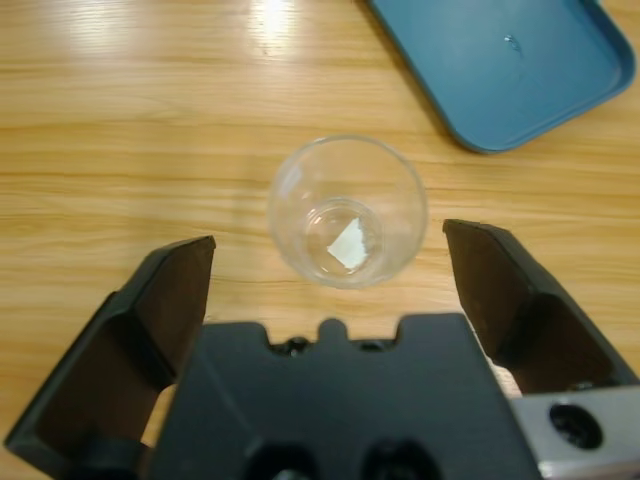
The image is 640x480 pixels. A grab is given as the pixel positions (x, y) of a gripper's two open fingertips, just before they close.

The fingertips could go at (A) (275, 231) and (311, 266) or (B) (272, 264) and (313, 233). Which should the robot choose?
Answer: B

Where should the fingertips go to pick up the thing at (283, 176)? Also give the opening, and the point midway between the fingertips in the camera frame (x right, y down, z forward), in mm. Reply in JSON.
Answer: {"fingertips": [[260, 274], [325, 223]], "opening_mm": 47, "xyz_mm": [-19, -6, 168]}

